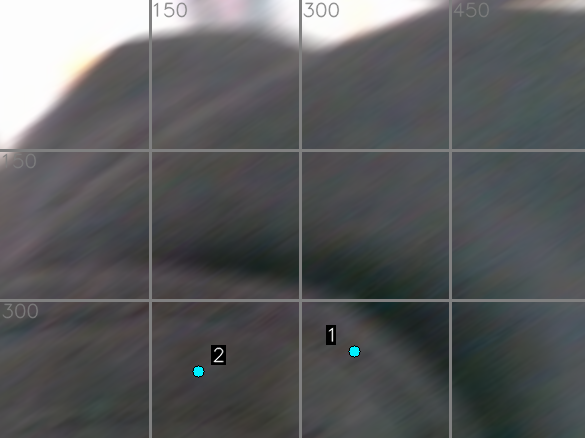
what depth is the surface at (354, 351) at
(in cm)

7.6

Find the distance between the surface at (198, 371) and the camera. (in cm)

7.0

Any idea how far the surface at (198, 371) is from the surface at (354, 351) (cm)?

1.5

